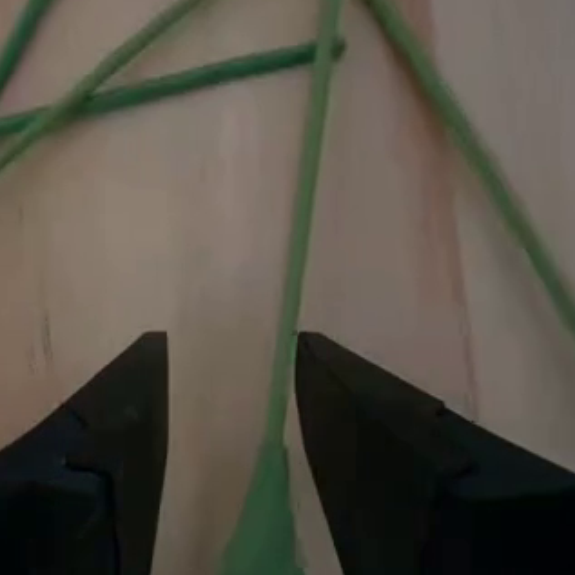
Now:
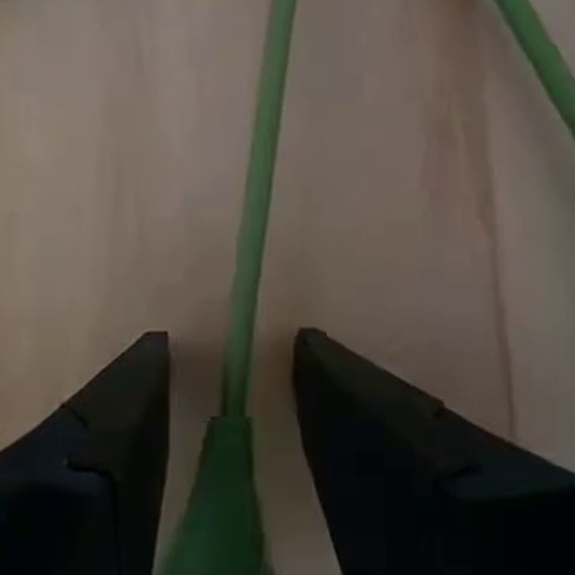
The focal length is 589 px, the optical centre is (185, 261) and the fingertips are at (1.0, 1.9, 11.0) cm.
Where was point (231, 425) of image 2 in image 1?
[272, 454]
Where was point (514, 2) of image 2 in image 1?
[466, 131]
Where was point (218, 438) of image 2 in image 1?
[263, 465]
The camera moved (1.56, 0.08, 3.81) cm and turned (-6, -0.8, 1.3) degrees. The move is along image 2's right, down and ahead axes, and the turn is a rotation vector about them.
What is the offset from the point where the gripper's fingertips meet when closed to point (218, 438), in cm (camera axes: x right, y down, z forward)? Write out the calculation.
In image 1: (263, 465)
Lens distortion: small
Without the rotation = (263, 465) rotated by (6, 0.8, -1.3) degrees = (273, 397)
Parallax in x = 273 - 218 = 55 px
Pixels from centre = 273 - 185 = 88 px
Depth = (focal length * move right - pixels from centre * move ahead) / parallax = (589 * 1.56 - 88 * 3.81) / 55 = (918.84 - 335.28) / 55 = 583.56 / 55 = 10.6 cm
Right of the camera = (x - centre x) * depth / focal length = (218 - 185) * 10.6 / 589 = 0.6 cm
Down from the camera = (y - centre y) * depth / focal length = (438 - 261) * 10.6 / 589 = 3.2 cm
Offset = (right, down, depth) - fingertips = (0.6, 3.2, 10.6) - (1.0, 1.9, 11.0) = (-0.4, 1.3, -0.4) cm
If I closed now, would that point be between the fingertips? maybe
